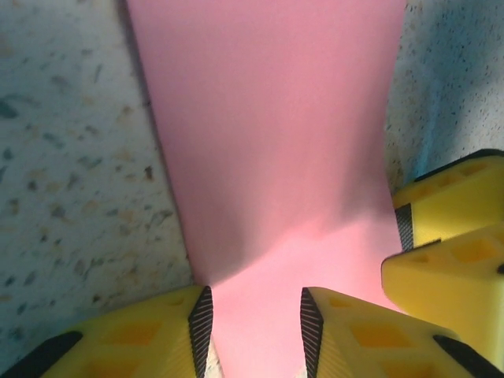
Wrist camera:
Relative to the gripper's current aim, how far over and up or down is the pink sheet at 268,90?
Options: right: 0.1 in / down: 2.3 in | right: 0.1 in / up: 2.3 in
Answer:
right: 0.1 in / up: 2.3 in
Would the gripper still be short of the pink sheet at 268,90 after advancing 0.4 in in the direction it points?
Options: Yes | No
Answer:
Yes
